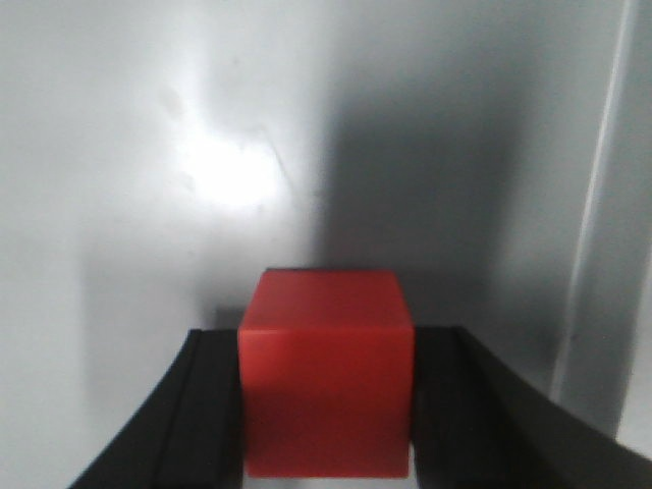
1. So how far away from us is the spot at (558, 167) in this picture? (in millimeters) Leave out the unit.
140
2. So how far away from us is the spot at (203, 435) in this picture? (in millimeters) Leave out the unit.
81
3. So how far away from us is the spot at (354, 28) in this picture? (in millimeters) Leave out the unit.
133
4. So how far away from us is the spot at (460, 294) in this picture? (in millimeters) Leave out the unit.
146
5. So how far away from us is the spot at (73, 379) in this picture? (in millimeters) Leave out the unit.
151
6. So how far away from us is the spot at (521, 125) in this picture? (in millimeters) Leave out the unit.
137
